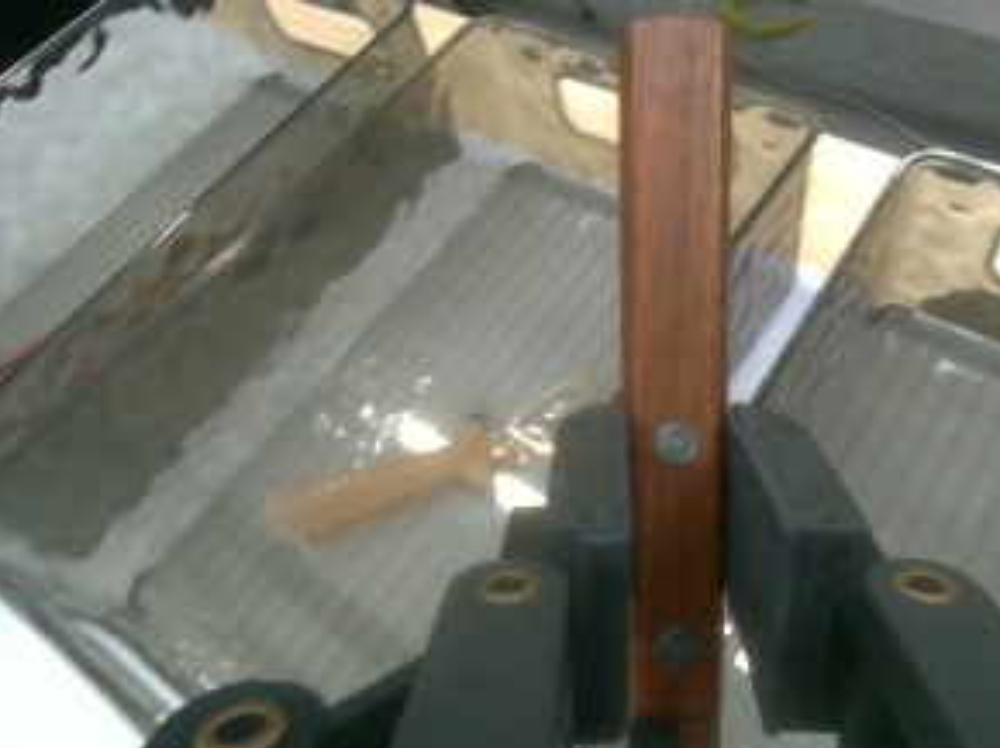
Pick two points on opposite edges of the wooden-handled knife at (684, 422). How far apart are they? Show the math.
Real size ≈ 1.1 cm
Edges: (629, 422), (725, 422)
Apparent size = 725 - 629 = 96 px
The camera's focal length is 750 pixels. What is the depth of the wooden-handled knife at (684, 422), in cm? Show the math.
Depth = focal length * real size / apparent size = 750 * 1.1 / 96 = 8.6 cm
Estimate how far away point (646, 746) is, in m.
0.085
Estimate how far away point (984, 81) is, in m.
1.330
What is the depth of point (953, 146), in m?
1.267
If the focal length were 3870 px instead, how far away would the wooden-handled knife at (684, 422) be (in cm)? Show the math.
Depth = focal length * real size / apparent size = 3870 * 1.1 / 96 = 44.3 cm
